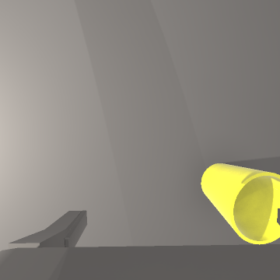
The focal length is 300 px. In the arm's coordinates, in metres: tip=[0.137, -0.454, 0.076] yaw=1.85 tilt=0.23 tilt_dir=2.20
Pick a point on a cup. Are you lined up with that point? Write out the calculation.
Cup: at (250, 200)
Spot straight below the gripper: (139, 162)
Gap right in the picture: about 0.117 m
Gap up in the picture: about -0.042 m
Picture right, in the arm's axes = (cos(yaw), sin(yaw)) = (cos(1.85), sin(1.85)) = (-0.276, 0.961)
Picture up, in the arm's axes = (-sin(yaw), cos(yaw)) = (-0.961, -0.276)
Move = gap right * picture right + gap up * picture up = 0.117 * (-0.276, 0.961) + (-0.042) * (-0.961, -0.276) = (0.008, 0.124) m
New position = tip + move = (0.137, -0.454) + (0.008, 0.124) = (0.145, -0.330) m
Length of the move = sqrt(0.008^2 + 0.124^2) = 0.124 m
Lined up (within 0.02 m)? 0.124 >= 0.02, so no
